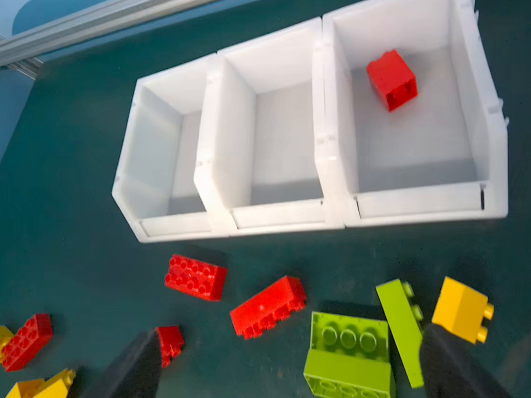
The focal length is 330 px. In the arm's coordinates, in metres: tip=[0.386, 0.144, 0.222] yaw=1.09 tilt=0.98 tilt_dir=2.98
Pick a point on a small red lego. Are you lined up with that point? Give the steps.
Small red lego: pixel (391, 79)
Spot straight below the gripper: (391, 348)
Offset right in the picture ≈ 0.035 m
Offset up in the picture ≈ 0.212 m
Picture right, in the arm's axes = (cos(yaw), sin(yaw)) = (cos(1.09), sin(1.09)) = (0.462, 0.887)
Picture up, in the arm's axes = (-sin(yaw), cos(yaw)) = (-0.887, 0.462)
Move = offset right * picture right + offset up * picture up = 0.035 * (0.462, 0.887) + 0.212 * (-0.887, 0.462) = (-0.172, 0.129) m
Target = tip + move = (0.386, 0.144) + (-0.172, 0.129) = (0.214, 0.273) m
Length of the move = sqrt((-0.172)^2 + 0.129^2) = 0.215 m
Lined up (within 0.02 m)? 0.215 >= 0.02, so no
